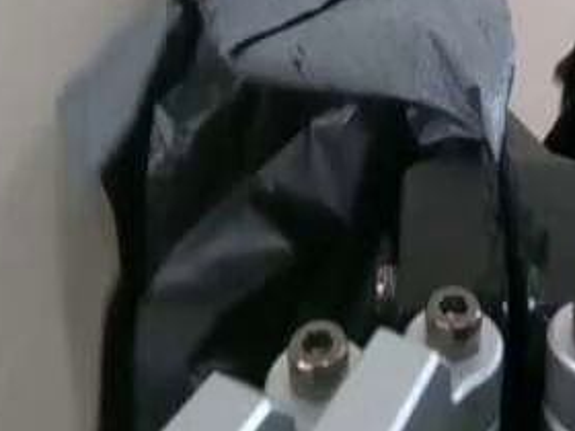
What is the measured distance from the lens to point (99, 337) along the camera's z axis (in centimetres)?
43.7

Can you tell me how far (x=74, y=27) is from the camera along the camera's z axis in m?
0.396

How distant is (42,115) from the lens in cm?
39.8

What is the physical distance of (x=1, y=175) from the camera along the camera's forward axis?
395 millimetres

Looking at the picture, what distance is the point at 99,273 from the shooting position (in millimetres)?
430

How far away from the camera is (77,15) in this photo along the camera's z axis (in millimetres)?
395

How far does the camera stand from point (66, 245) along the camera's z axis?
41.8cm

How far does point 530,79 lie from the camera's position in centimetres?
57.3
